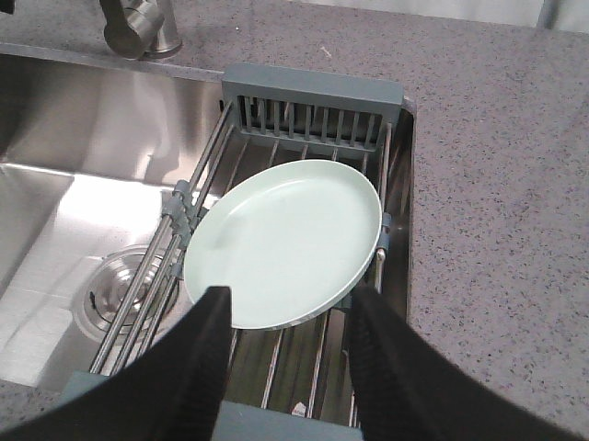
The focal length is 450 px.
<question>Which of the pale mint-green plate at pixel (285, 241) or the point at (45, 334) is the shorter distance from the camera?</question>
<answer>the pale mint-green plate at pixel (285, 241)</answer>
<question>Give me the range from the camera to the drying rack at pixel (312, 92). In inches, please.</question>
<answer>around 17.6 in</answer>
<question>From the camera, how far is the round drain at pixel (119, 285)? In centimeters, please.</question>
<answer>around 53.1 cm</answer>
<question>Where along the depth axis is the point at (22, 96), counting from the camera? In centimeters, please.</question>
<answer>around 54.9 cm</answer>
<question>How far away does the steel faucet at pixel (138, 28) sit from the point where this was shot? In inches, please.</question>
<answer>around 16.8 in</answer>
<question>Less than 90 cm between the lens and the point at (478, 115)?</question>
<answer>yes</answer>
